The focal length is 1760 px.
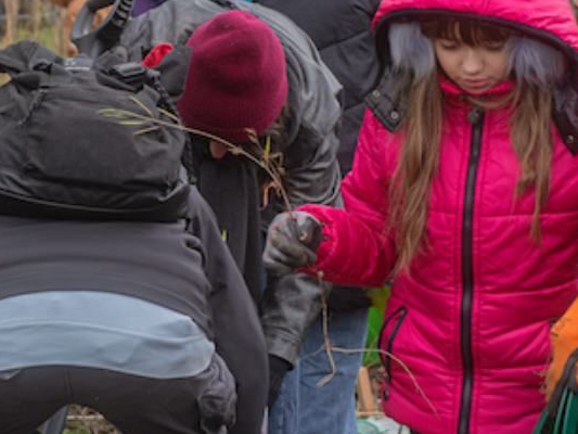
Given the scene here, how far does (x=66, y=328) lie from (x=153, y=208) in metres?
0.28

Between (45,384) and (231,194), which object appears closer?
(45,384)

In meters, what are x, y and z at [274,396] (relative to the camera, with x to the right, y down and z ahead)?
(-0.03, 0.42, 4.08)

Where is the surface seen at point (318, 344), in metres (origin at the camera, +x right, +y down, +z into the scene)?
(0.08, 0.33, 4.56)

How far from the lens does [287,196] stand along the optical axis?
3.91m

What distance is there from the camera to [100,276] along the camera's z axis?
295 centimetres

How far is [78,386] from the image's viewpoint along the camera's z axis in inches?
115

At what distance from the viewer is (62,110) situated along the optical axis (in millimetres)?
3018

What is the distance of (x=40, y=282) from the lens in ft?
9.63

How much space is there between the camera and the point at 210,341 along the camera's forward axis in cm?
307

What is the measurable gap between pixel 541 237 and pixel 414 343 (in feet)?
0.95

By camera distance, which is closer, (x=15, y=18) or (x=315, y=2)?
(x=315, y=2)

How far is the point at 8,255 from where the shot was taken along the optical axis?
117 inches

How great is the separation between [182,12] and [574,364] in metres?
1.60

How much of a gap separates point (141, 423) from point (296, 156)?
1.04 metres

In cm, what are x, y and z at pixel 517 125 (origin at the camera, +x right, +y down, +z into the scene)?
(38, -15, 297)

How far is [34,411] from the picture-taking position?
297 centimetres

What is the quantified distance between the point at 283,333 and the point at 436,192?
1040mm

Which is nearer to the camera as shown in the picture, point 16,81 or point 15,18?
point 16,81

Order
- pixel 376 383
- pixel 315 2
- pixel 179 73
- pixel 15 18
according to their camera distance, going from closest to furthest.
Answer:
pixel 179 73
pixel 315 2
pixel 376 383
pixel 15 18

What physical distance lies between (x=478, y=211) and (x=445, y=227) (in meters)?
0.06

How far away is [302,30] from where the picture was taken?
4177 mm

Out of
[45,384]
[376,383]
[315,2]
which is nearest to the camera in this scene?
[45,384]
